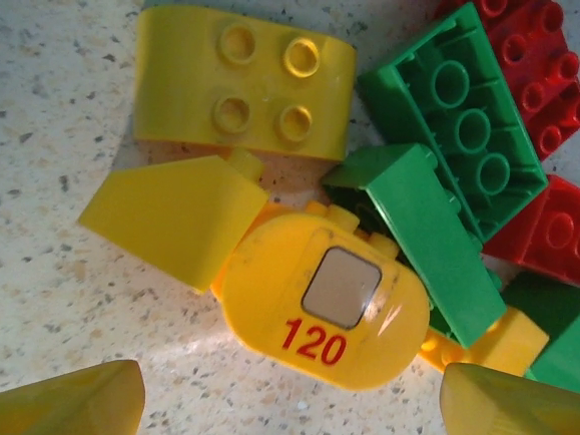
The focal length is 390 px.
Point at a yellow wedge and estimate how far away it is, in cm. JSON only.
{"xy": [170, 215], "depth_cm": 8.5}
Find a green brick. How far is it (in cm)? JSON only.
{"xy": [426, 236], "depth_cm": 10.7}
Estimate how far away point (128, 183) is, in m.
0.08
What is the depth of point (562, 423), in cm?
7.0
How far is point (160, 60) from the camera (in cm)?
9.1
